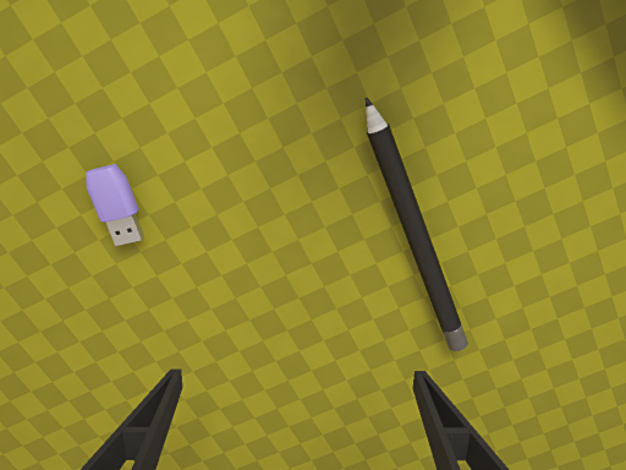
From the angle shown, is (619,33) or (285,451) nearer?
(619,33)

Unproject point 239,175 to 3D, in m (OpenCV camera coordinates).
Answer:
(-0.031, -0.025, 0.208)

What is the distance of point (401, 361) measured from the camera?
0.244m

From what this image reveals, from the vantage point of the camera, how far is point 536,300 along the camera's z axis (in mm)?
232

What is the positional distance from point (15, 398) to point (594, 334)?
290mm

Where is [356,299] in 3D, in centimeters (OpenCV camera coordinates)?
(2.0, 3.0, 23.1)

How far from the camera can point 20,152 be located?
0.204 meters

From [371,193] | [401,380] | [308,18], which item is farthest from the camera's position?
[401,380]

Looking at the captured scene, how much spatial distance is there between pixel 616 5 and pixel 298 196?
14.1 cm

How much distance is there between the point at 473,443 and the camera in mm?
136

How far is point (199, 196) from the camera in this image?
211 millimetres

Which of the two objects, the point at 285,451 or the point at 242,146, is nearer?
the point at 242,146

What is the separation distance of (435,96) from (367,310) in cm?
10.1

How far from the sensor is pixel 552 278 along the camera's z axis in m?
0.228

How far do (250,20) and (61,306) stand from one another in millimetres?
154

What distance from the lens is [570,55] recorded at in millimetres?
192

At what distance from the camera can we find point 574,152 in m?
0.206
